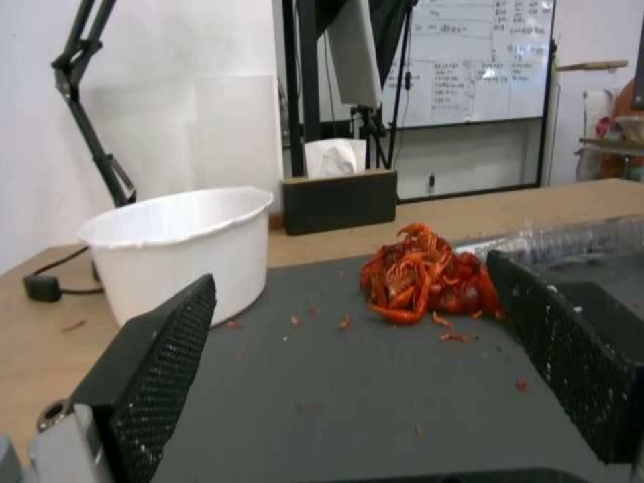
Checking the point at x=525, y=80 against the point at x=573, y=323, the one with less depth is the point at x=573, y=323.
The picture puts the point at x=515, y=175 at a depth of 306.5 centimetres.
The distance between the lens and the bowl at pixel x=178, y=249 is 31.2 centimetres.
